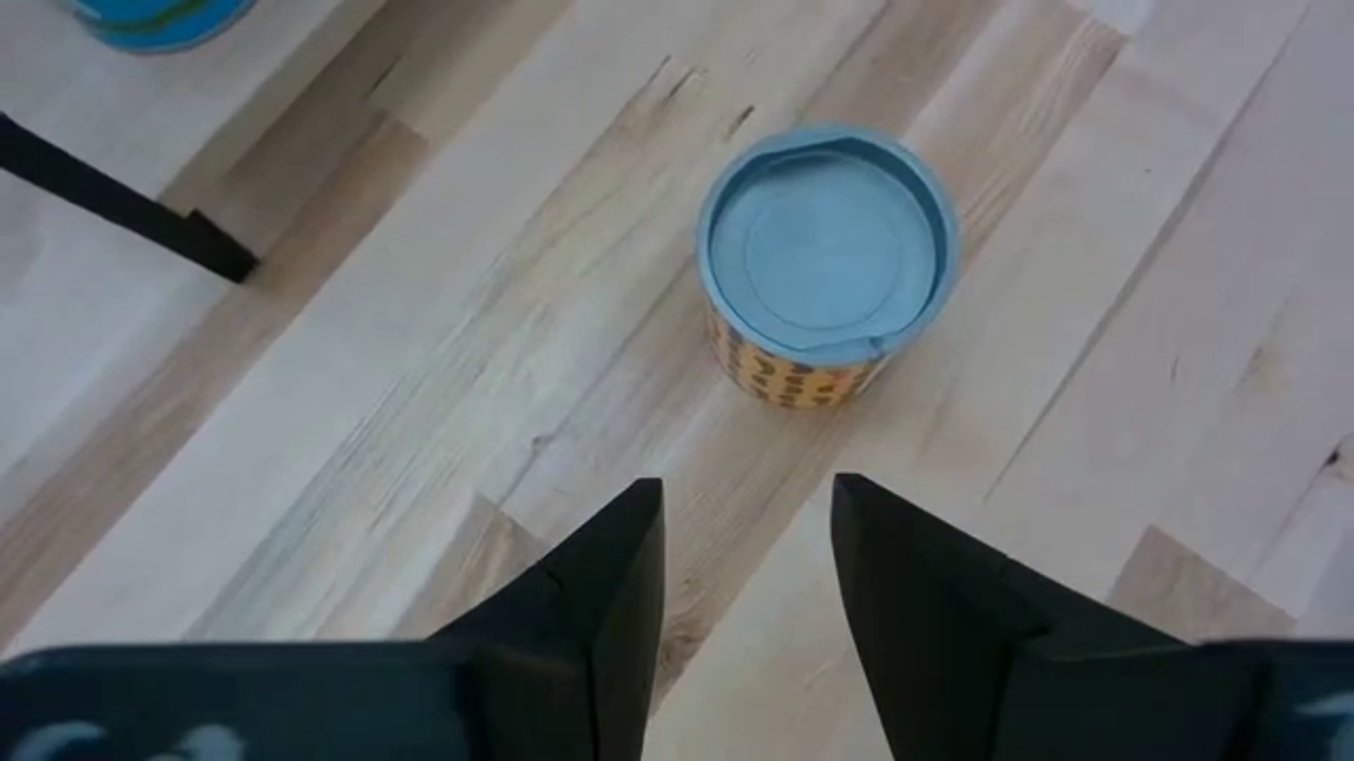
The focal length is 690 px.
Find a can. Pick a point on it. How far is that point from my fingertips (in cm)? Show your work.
Where the fingertips would meet: at (746, 507), depth ≈ 11.0 cm
Can: at (830, 229), depth ≈ 17.9 cm
Forward = object depth - fingertip depth = 17.9 - 11.0 = 6.9 cm
Right of the fingertips ≈ 2.8 cm
Down from the fingertips ≈ -6.0 cm
Straight-line distance = √(forward² + right² + down²) = √(6.9² + 2.8² + (-6.0)²) = 9.6 cm
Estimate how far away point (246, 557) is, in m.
0.220
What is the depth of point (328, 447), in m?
0.227
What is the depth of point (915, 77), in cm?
24.5
